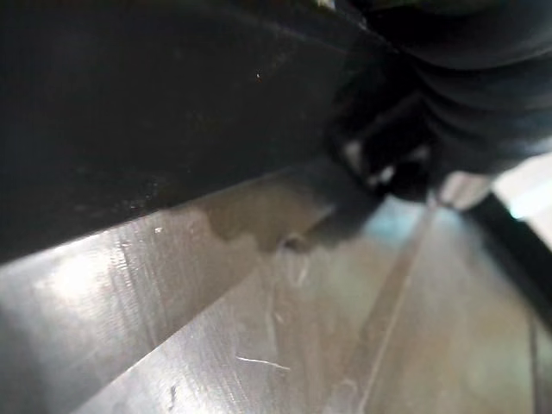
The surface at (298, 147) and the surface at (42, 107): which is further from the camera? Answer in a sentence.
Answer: The surface at (298, 147) is more distant.
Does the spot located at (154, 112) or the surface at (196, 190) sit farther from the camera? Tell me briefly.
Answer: The surface at (196, 190).
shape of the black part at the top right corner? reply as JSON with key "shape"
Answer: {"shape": "rounded, with ridges"}
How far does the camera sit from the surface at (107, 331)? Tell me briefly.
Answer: Maybe 0.043 m.
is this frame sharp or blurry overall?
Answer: Blurry, soft focus
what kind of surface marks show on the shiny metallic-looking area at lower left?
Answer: It has fine streaks and scuffs with a bright glare patch.
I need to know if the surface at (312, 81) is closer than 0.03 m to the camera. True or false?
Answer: false
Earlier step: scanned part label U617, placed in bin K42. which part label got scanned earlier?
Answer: U617
